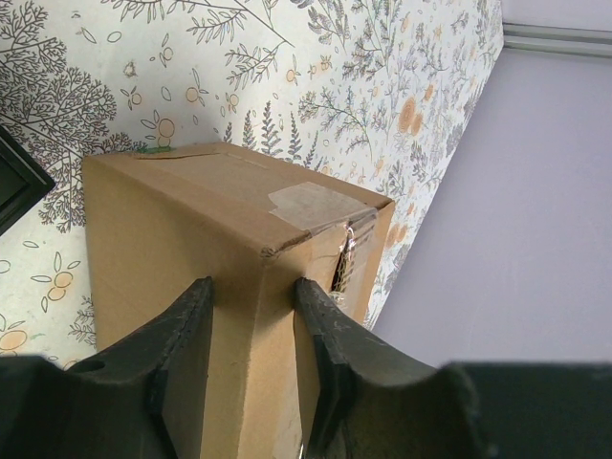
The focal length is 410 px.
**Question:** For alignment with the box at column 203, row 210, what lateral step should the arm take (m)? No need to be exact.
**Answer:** left by 0.02 meters

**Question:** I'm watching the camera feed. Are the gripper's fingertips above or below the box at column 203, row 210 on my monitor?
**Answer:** below

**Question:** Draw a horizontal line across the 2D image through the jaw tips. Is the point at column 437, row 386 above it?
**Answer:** no

